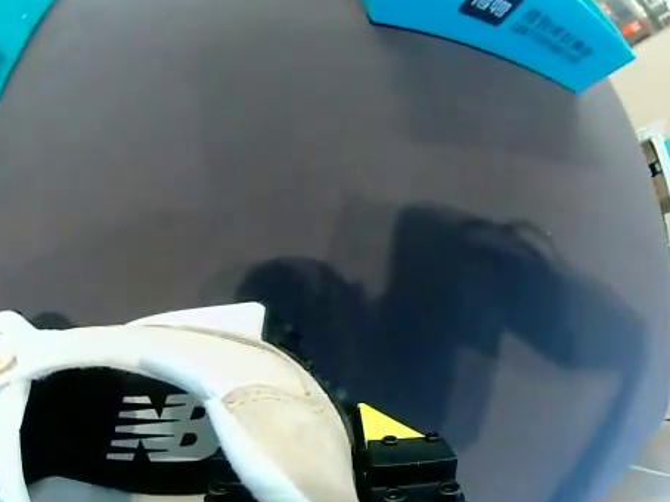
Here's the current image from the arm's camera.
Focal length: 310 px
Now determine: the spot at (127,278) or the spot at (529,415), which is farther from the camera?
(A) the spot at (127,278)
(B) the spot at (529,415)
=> B
